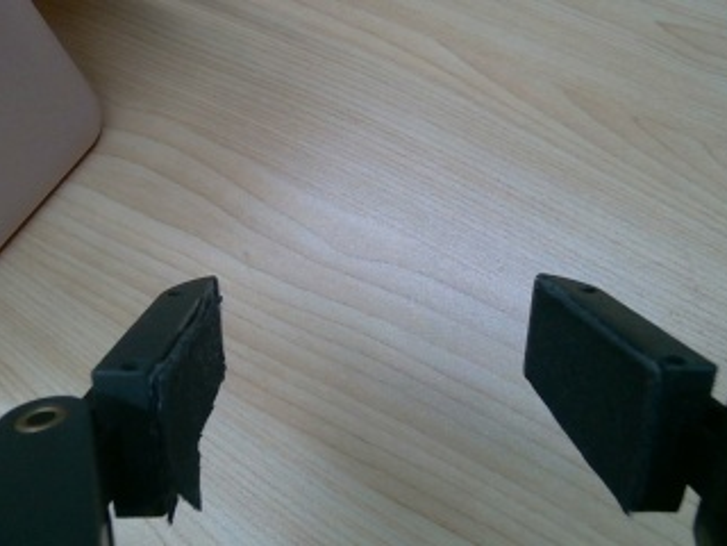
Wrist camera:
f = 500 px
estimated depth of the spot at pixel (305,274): 19.0 cm
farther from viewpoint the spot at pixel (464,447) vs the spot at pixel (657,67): The spot at pixel (657,67)
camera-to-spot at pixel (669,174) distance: 20.4 cm
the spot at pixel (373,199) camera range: 20.2 cm
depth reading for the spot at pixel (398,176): 20.5 cm
